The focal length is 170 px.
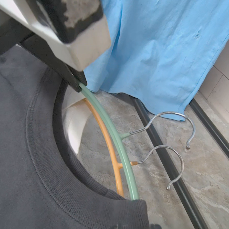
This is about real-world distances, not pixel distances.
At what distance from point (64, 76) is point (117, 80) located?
0.247 meters

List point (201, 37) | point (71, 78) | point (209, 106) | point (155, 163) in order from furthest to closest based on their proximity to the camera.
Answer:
point (209, 106) > point (201, 37) > point (155, 163) > point (71, 78)

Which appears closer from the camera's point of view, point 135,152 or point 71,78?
point 71,78

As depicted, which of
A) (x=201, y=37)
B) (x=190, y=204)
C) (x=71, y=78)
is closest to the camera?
(x=71, y=78)

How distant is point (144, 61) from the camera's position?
0.457 meters

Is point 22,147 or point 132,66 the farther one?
point 132,66

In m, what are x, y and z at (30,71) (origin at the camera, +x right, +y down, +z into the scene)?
(-0.103, -0.048, 0.238)

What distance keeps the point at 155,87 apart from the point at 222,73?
0.189 m

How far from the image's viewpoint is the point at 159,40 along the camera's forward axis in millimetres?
424

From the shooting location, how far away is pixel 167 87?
17.94 inches

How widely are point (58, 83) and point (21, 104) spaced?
1.93 inches

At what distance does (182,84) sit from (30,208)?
0.405 meters

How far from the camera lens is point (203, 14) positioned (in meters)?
0.360

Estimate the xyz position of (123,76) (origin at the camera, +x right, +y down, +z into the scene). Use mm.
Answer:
(25, -88, 456)

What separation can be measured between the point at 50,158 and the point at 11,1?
0.108 m

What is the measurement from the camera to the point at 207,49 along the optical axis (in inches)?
14.94

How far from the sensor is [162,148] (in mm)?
365

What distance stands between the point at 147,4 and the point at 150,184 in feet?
1.144

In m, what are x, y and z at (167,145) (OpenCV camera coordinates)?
(0.118, 0.066, 0.369)

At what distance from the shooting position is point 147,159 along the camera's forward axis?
1.128 feet

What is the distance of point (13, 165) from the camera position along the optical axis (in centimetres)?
15.3

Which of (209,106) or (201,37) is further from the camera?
(209,106)

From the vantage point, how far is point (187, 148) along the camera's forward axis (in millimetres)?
363
